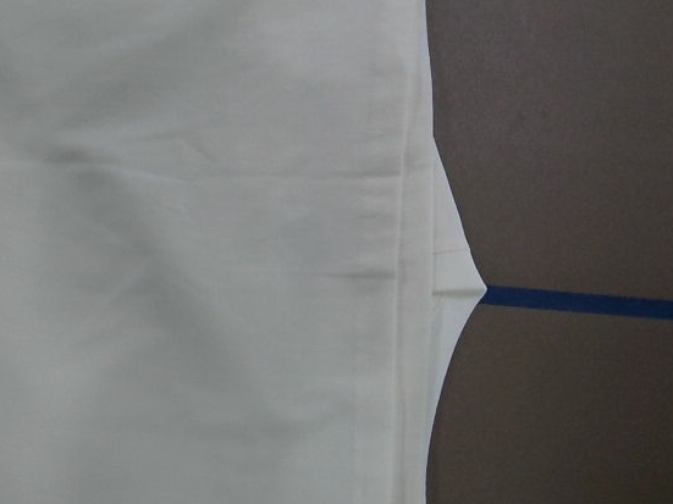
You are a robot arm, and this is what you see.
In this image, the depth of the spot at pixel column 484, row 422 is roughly 0.276 metres.
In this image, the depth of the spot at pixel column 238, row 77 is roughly 0.304 metres.
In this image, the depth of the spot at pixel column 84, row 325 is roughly 0.278 metres.
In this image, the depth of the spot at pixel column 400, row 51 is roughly 0.308 metres.
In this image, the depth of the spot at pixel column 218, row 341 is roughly 0.278 metres.
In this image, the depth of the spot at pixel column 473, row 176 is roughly 0.298 metres.
